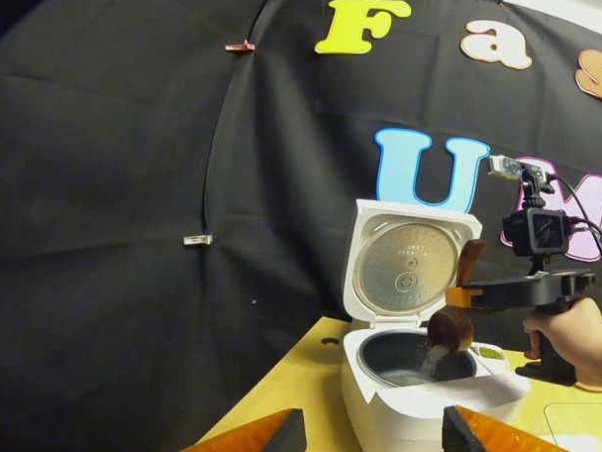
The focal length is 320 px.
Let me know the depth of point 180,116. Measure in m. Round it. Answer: 0.84 m.
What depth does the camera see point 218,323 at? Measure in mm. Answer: 1050 mm.
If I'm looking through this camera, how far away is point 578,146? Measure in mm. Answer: 663 mm.
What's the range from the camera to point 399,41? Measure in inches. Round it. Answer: 33 in.
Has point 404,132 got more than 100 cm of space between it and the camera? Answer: No.
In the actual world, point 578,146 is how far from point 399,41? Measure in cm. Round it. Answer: 68 cm.
